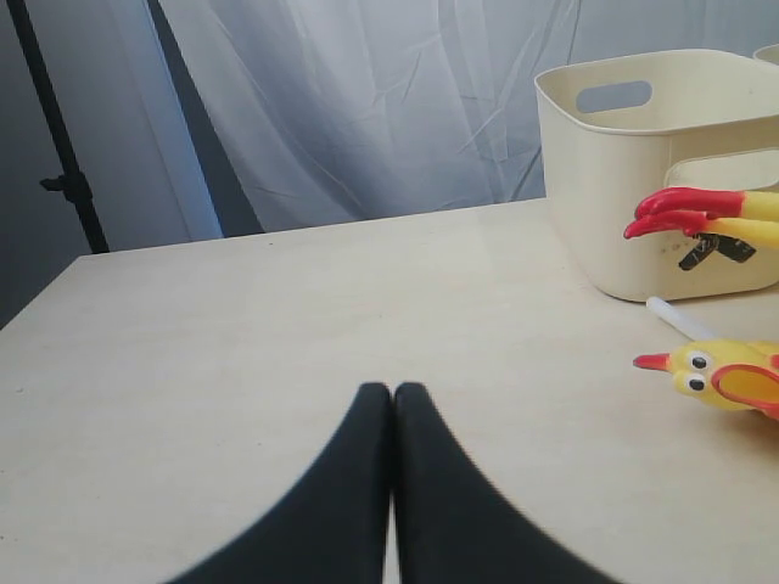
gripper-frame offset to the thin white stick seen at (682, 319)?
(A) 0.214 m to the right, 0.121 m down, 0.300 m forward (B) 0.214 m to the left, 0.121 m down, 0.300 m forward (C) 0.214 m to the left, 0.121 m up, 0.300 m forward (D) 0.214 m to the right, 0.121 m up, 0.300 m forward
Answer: A
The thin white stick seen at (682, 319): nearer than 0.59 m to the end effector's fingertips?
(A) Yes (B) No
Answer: A
